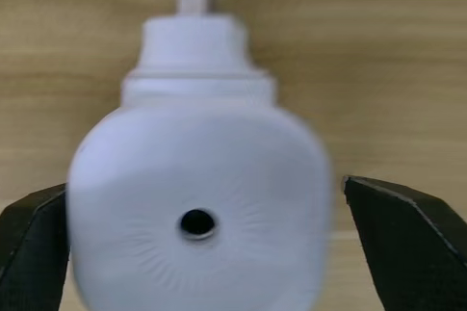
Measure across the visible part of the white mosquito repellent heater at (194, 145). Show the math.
Actual size: about 5.0 cm
Edges: (80, 145), (320, 145)
Apparent size = 320 - 80 = 240 px
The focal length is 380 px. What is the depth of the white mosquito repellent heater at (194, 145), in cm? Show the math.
Depth = focal length * actual size / apparent size = 380 * 5.0 / 240 = 7.9 cm
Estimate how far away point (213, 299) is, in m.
0.082
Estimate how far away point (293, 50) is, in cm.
10.2
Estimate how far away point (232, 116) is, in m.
0.075
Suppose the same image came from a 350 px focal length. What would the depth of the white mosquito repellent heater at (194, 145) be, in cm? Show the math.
Depth = focal length * actual size / apparent size = 350 * 5.0 / 240 = 7.3 cm
